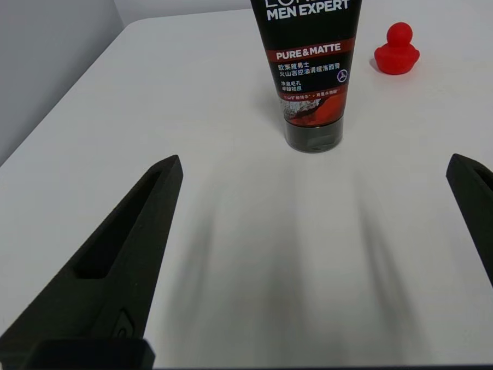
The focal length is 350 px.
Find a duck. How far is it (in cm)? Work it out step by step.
Pixel: (397, 51)
Edge pixels: (386, 43), (416, 62)
Size in the image = sqrt((416 - 386)**2 + (62 - 43)**2) = 36 px
Actual size ~ 3.7 cm
Distance = focal length * actual size / size in the image = 350 * 3.7 / 36 = 36.0 cm
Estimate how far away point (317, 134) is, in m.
0.276
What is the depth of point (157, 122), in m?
0.343
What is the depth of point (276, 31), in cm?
22.8
